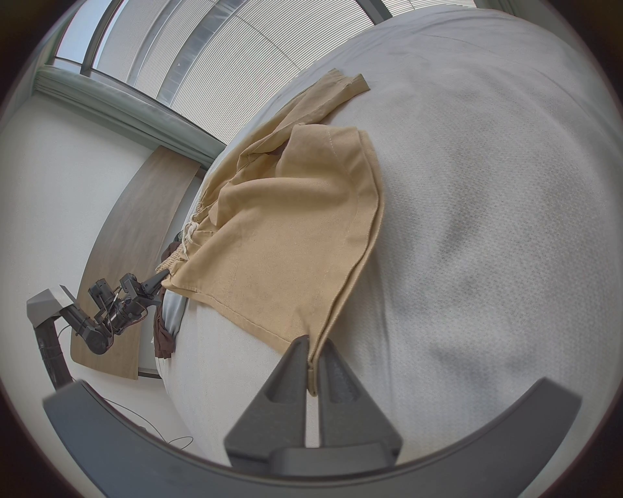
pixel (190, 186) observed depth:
1049 millimetres
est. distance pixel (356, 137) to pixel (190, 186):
1390 millimetres
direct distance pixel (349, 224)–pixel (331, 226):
15 millimetres
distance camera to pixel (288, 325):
116 millimetres
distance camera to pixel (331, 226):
118 millimetres
